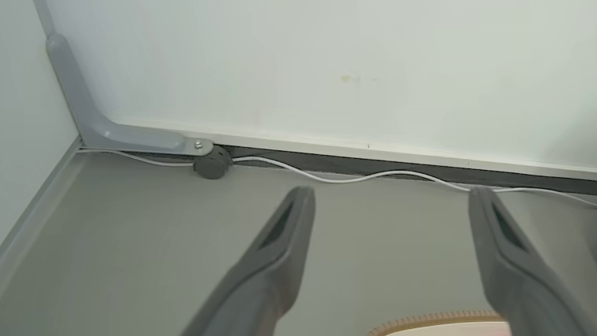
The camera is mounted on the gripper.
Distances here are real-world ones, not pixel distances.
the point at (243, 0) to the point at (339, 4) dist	117 mm.
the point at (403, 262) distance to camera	536 mm.
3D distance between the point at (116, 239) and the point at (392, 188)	407 mm.
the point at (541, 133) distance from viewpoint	593 mm.
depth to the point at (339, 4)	489 mm.
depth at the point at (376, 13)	490 mm.
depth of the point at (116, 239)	548 mm.
